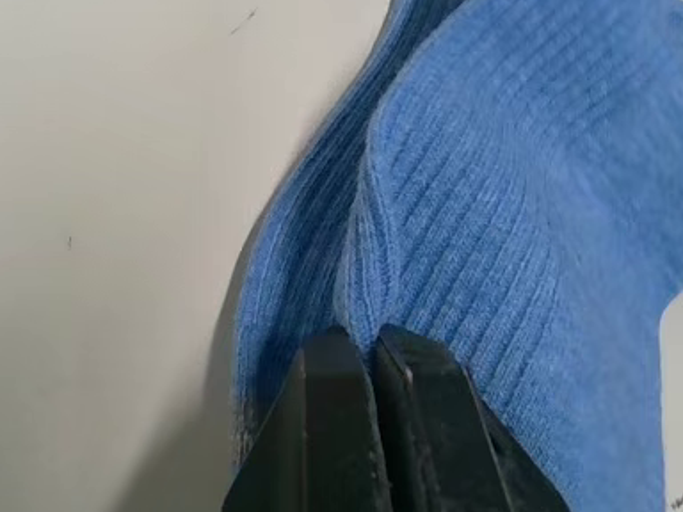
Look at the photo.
Checking: how far is the spot at pixel (655,290) from the spot at pixel (353,342)? [inches] No need to be exact. Leave out the unit.
3
Distance of the spot at pixel (577,96) from the lens? [inches] No need to be exact. Leave out the unit.
5
In this picture, how far from the camera is the spot at pixel (297,29)? [inches] No need to be exact. Leave out the unit.
6
Find the distance between the spot at pixel (532,317) and the camera. [inches] No need to be exact. Leave out the unit.
4
